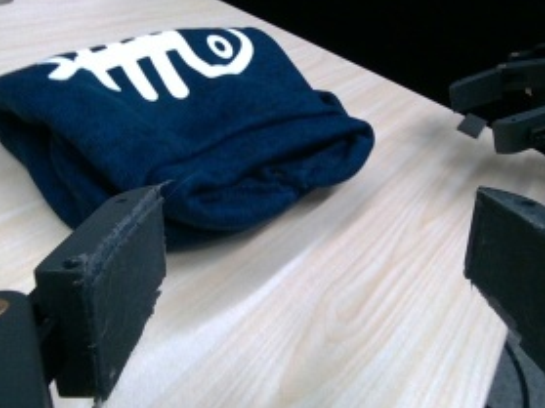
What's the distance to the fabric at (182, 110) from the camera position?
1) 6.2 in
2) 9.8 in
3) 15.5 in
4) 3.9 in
2)

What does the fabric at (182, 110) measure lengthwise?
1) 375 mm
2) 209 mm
2)

